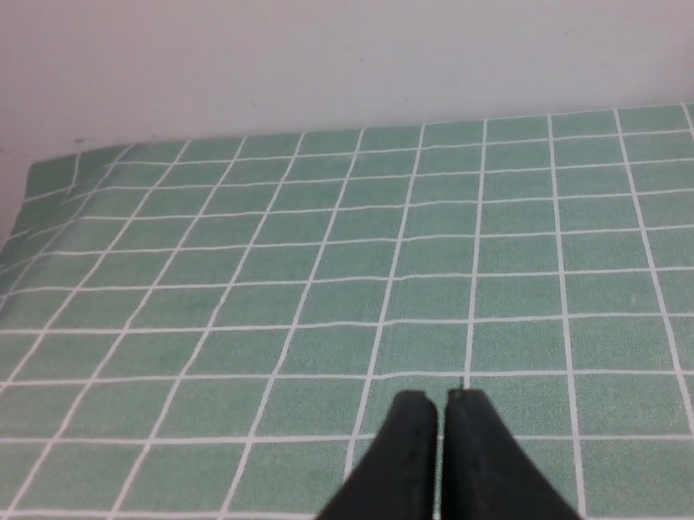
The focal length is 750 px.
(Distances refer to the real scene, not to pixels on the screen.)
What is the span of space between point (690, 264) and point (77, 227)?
1.264ft

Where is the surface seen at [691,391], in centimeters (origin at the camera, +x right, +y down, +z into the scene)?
(15.1, 5.8, 31.9)

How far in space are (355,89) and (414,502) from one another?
511 mm

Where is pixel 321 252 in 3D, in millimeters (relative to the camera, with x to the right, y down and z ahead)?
(-15, -5, 454)

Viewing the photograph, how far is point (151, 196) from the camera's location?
0.545 m

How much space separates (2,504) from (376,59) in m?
0.369

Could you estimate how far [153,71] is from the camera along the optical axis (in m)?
0.587

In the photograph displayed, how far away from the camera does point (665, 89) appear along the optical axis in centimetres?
53.3

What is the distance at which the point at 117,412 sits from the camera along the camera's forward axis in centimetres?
37.3

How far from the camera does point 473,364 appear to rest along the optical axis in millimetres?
357

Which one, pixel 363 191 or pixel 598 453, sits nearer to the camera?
pixel 598 453

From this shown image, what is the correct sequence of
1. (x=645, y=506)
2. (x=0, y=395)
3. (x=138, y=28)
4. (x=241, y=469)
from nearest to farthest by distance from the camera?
(x=645, y=506) < (x=241, y=469) < (x=0, y=395) < (x=138, y=28)

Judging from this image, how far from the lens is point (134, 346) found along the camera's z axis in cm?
41.1

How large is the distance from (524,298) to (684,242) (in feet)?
0.325

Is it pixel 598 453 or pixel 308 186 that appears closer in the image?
pixel 598 453

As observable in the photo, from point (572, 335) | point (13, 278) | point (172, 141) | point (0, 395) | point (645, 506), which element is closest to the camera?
point (645, 506)

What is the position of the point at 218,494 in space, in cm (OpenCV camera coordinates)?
(-5.3, 9.7, 32.2)

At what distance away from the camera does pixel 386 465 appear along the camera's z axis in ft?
0.296

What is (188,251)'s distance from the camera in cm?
47.9

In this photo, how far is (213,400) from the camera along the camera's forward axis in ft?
1.207

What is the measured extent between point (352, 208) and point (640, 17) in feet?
0.785

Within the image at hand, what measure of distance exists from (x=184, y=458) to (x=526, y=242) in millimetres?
217

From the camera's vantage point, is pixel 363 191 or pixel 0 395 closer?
pixel 0 395
